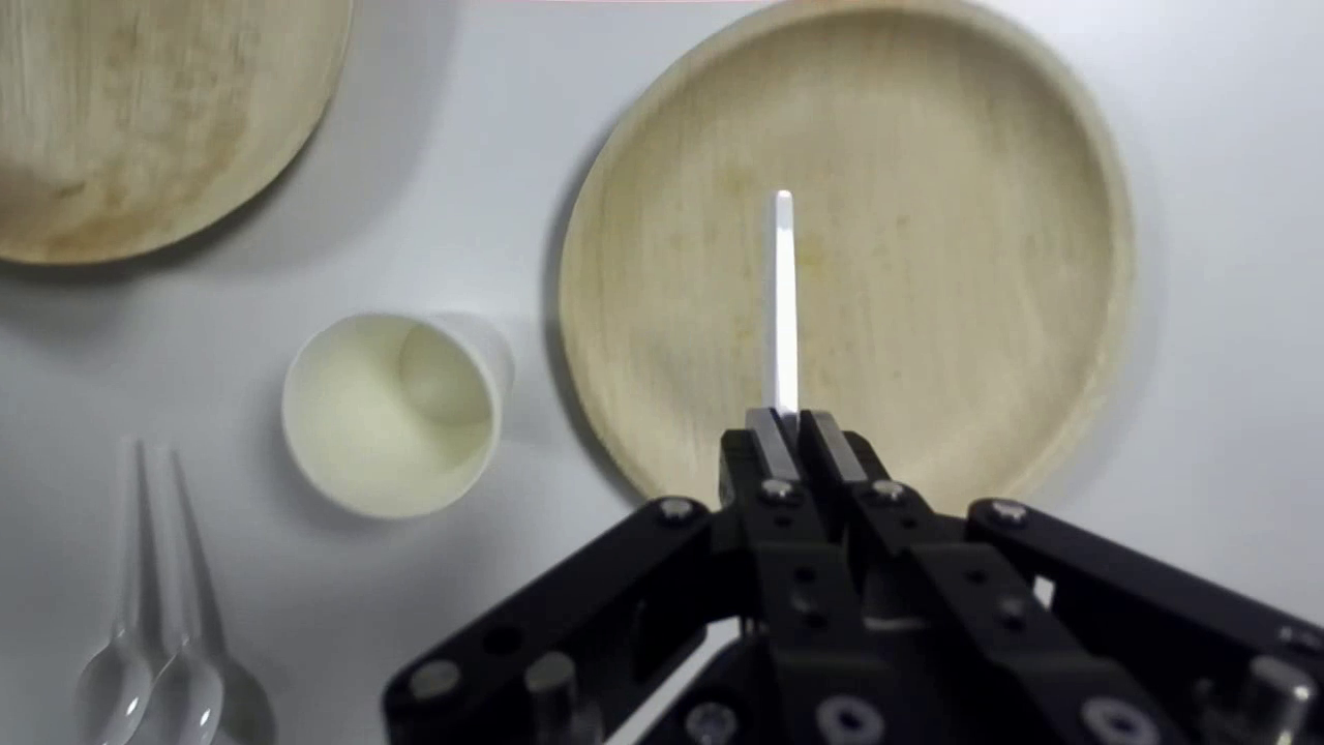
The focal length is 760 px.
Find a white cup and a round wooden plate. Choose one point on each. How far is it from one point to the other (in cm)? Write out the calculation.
White cup: pixel (388, 414), depth: about 34.7 cm
Round wooden plate: pixel (891, 208), depth: about 33.4 cm
Difference in the image plane: about 24.4 cm
Depth difference = 34.7 - 33.4 = 1.3 cm
Total distance = sqrt(difference in the image plane^2 + depth difference^2) = sqrt(24.4^2 + 1.3^2) = 24.4 cm
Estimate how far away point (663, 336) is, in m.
0.345
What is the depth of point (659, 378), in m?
0.349
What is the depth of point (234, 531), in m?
0.372
